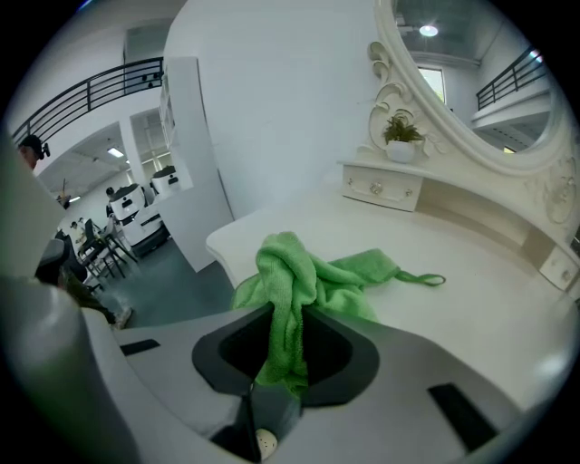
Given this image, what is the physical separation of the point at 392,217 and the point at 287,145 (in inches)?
19.50

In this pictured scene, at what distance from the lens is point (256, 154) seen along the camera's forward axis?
0.666m

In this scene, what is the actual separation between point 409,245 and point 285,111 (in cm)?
60.2

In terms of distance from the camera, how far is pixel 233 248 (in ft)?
0.668

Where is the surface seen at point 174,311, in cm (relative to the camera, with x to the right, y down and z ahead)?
(-94.6, 63.5, 83.5)

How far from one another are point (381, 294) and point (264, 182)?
755 millimetres

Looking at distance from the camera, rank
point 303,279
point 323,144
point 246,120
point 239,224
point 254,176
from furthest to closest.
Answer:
point 254,176
point 246,120
point 323,144
point 239,224
point 303,279

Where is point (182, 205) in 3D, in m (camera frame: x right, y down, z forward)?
(-0.876, -0.237, 0.940)

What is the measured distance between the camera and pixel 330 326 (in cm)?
6.8

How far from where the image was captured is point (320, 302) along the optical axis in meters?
0.104

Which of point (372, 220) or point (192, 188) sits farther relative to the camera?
point (192, 188)

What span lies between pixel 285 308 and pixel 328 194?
0.327 metres

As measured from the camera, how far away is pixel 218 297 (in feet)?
3.122

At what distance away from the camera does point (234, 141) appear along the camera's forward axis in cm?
73.8

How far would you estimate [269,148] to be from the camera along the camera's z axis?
1.930 ft

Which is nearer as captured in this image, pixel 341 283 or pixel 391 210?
pixel 341 283

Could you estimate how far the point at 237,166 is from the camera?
0.841 metres

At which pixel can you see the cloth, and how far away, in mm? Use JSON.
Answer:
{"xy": [299, 272], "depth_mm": 103}
